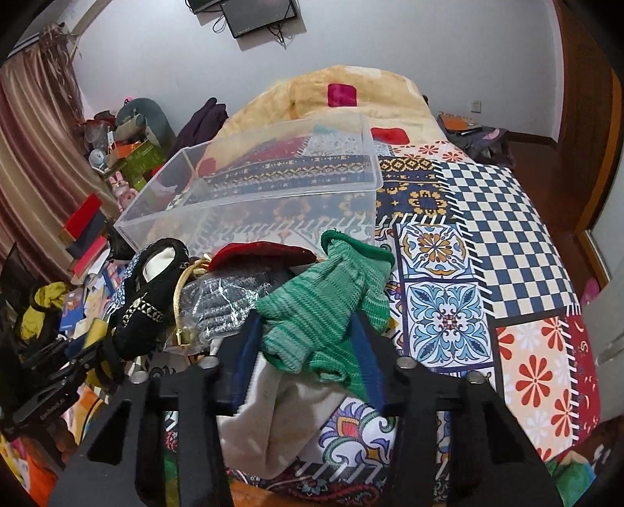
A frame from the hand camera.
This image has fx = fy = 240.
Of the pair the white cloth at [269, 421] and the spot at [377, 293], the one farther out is the spot at [377, 293].
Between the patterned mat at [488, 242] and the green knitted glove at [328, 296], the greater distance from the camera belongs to the patterned mat.
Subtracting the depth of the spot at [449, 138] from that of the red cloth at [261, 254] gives -88 cm.
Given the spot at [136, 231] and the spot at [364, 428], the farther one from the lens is the spot at [136, 231].
